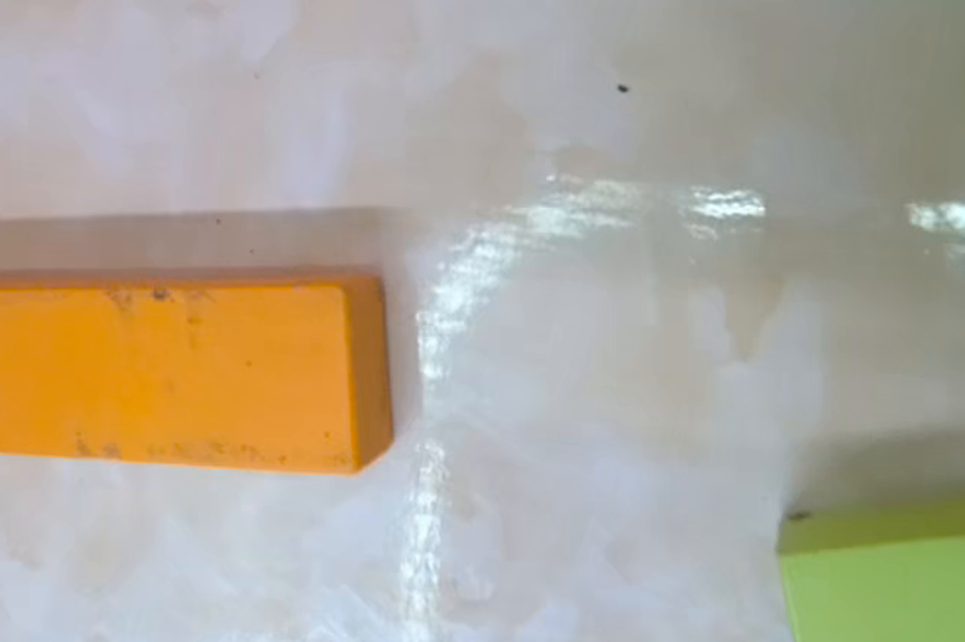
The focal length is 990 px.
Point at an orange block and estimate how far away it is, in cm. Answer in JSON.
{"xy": [181, 370], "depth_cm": 16.3}
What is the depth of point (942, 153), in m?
0.136
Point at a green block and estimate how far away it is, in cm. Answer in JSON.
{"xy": [909, 597], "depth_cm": 13.1}
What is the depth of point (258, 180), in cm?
16.9
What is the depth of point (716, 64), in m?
0.143
